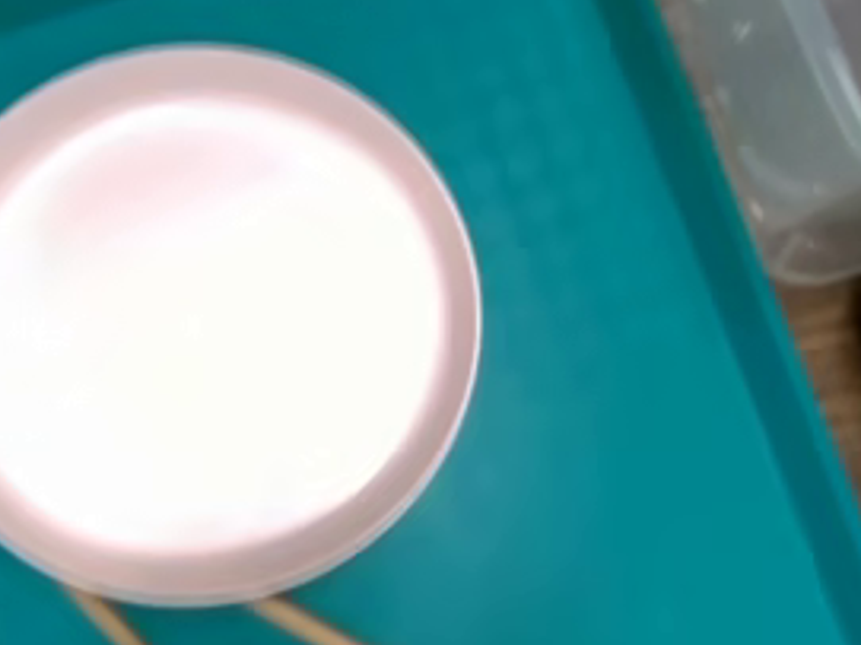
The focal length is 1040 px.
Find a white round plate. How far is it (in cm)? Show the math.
Location: (192, 316)
Edge pixels: (189, 49), (189, 605)
Size in pixels = 605 - 49 = 556 px
Physical size ≈ 18.9 cm
Distance = focal length * physical size / size in pixels = 1040 * 18.9 / 556 = 35.4 cm
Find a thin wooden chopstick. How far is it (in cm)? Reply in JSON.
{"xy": [284, 614], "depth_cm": 34.4}
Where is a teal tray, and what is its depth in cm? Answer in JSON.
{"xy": [621, 576], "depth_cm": 35.8}
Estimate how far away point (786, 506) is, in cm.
36.7
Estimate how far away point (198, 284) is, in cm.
35.3
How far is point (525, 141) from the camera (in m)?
0.38
